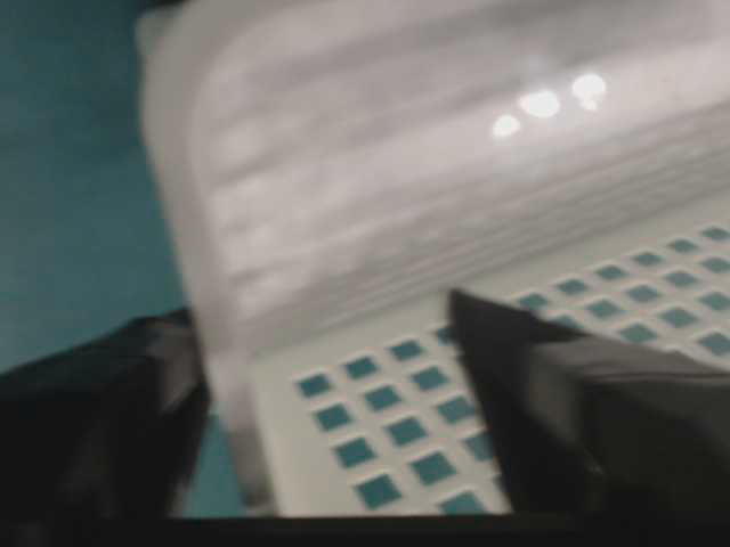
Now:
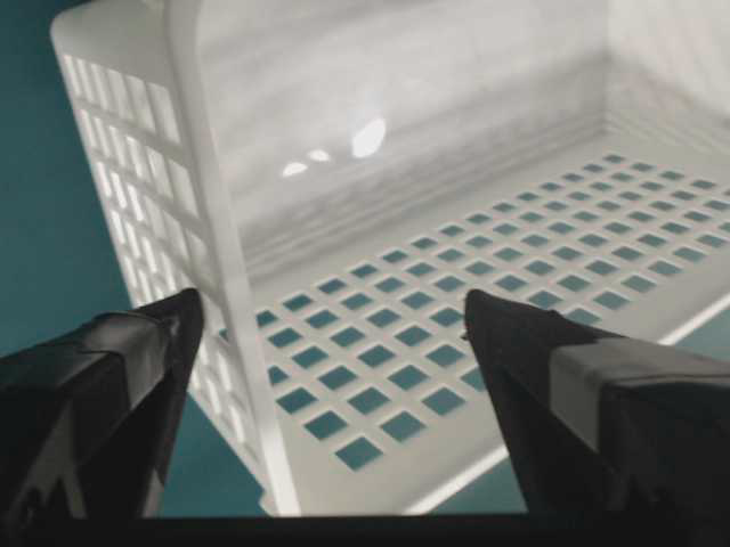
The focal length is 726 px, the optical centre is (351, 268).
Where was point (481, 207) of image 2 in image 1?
[657, 247]
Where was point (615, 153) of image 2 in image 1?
out of view
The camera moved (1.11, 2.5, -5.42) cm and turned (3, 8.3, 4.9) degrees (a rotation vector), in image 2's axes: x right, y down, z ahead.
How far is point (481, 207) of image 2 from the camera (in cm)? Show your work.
Match in image 1: (657, 247)
Lens distortion: small
Corrected for the turn = (657, 247) rotated by (-3, -8.3, -4.9) degrees = (538, 265)
Disparity in y = 265 - 207 = 58 px
Pixels from centre = 265 - 268 = -3 px
Depth = (focal length * move down - pixels from centre * move ahead) / disparity = (726 * 2.5 - (-3) * (-5.42)) / 58 = (1815 - 16.26) / 58 = 1798.74 / 58 = 31.0 cm
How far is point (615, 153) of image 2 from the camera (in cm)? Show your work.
Match in image 1: out of view, so can't triangulate
Depth by eye: about 34.5 cm
